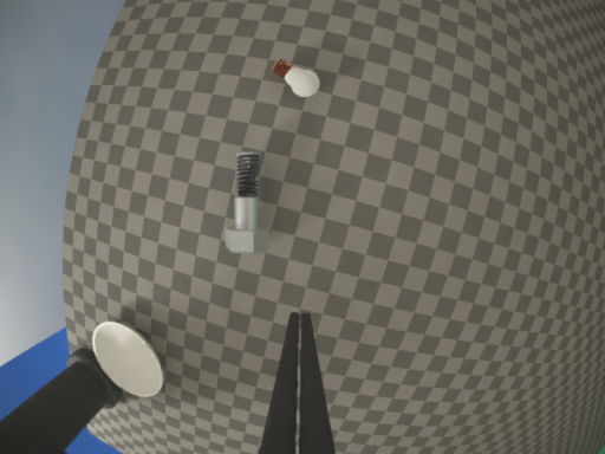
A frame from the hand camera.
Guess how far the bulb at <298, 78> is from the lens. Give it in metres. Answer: Approx. 0.194 m
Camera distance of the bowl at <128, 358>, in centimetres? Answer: Approx. 25.5 cm
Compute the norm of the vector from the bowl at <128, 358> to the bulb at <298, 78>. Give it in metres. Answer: Approx. 0.336 m
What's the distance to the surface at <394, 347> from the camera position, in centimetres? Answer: Approx. 24.0 cm
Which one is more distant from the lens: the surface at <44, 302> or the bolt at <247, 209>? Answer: The surface at <44, 302>
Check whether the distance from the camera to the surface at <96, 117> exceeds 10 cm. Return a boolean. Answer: True
